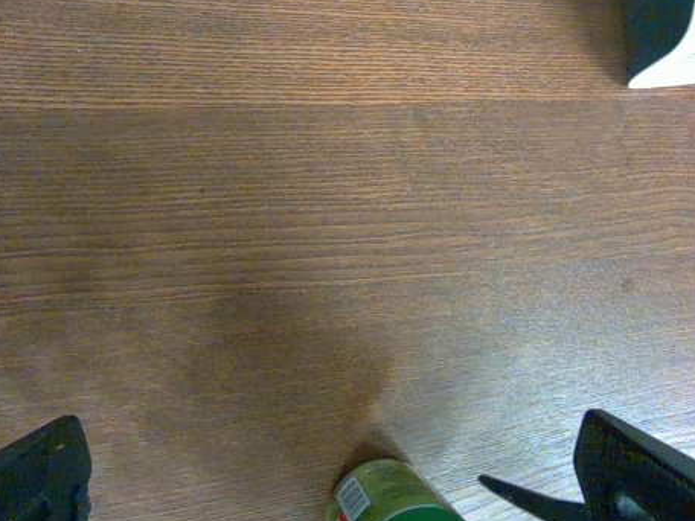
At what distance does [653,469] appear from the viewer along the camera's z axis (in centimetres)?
7.5

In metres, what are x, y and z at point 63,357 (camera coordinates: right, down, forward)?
(-0.148, 0.050, 0.252)

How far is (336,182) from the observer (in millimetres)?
287

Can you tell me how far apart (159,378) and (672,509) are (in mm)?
246

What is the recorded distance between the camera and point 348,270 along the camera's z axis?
0.951 ft

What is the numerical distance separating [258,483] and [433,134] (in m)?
0.229

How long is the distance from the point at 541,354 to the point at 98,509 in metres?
0.277

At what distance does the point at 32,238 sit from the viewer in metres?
0.247

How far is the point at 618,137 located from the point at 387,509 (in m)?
0.278

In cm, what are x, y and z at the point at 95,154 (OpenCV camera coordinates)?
(-13.2, -5.5, 25.4)

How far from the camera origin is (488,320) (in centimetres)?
31.3

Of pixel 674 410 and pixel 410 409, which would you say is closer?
pixel 410 409

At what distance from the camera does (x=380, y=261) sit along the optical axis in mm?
295

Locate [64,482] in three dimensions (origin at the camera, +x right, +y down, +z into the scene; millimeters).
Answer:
(-50, 39, 85)

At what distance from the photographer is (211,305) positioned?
270 mm

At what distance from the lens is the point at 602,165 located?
333mm

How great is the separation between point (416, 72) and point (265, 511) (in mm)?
272

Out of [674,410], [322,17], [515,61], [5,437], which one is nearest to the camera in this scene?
[5,437]

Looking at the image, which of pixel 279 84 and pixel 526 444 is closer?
pixel 279 84

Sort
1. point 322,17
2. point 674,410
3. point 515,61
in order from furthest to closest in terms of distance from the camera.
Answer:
1. point 674,410
2. point 515,61
3. point 322,17

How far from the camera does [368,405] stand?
29.4cm

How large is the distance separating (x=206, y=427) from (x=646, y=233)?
12.32 inches
